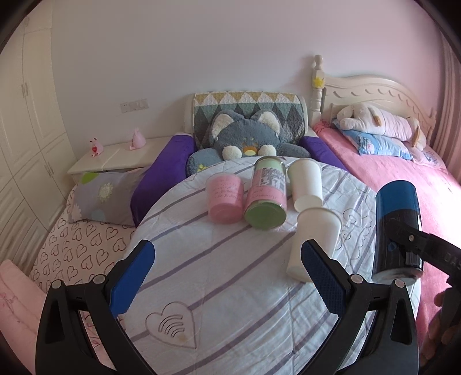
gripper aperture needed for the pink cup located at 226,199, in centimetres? 5.9
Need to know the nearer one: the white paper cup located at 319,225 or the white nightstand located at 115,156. white paper cup
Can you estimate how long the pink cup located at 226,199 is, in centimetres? 8.6
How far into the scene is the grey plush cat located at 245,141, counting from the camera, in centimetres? 86.9
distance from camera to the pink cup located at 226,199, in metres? 0.268
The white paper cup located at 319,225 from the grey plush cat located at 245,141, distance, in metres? 0.724
